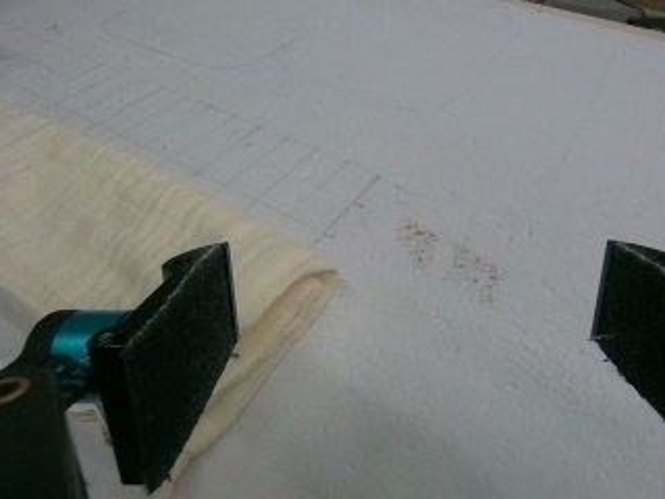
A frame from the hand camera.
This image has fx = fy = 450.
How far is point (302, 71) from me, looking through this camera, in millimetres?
299 millimetres
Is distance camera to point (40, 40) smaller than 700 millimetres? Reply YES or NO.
YES
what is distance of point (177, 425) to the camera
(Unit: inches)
3.0 inches
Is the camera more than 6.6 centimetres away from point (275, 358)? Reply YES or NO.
YES
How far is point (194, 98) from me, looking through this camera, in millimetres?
279 millimetres
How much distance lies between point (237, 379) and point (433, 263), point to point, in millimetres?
89 millimetres
